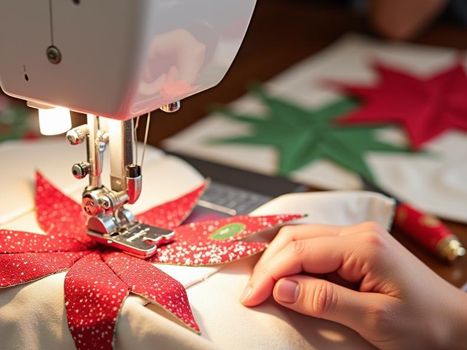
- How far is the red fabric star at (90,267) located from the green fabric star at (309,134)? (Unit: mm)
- 419 mm.
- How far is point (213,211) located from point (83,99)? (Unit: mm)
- 166 mm.
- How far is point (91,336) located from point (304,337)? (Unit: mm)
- 124 mm.
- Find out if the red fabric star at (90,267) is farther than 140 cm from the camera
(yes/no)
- No.
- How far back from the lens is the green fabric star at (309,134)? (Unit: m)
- 1.010 m.
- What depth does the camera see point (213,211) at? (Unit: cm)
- 75.3 cm.
